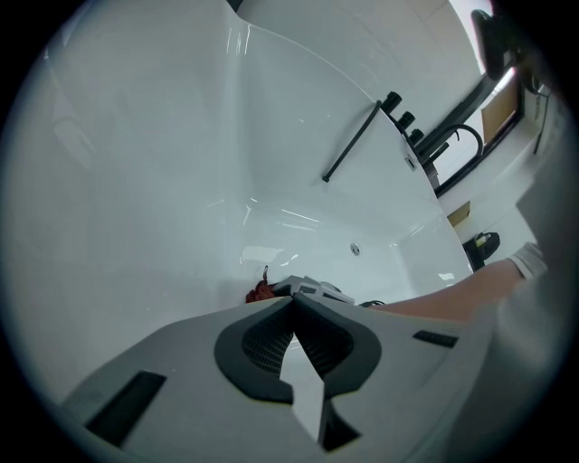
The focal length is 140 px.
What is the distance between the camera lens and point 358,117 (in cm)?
28.6

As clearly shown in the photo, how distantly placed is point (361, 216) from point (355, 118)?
40.5 centimetres

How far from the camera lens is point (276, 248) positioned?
42.4 centimetres

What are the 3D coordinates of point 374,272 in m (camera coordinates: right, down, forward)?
(0.402, 0.202, 0.585)

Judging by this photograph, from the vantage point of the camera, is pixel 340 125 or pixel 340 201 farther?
pixel 340 201

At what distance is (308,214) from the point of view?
1.711 ft

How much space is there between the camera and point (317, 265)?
464 mm

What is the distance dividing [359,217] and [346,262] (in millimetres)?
215

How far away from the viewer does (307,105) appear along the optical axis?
0.850 ft

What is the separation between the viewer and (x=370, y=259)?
0.609 m

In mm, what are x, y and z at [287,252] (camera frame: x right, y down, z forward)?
(-14, 70, 434)

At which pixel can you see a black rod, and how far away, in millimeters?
[352, 144], 338 millimeters

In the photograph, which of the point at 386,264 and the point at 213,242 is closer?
the point at 213,242

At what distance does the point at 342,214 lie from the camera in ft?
1.827

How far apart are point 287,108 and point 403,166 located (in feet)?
1.565

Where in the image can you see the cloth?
[260, 292]

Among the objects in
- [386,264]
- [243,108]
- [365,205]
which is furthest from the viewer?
[386,264]

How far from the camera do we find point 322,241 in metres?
0.517

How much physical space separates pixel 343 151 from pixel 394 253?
739 millimetres
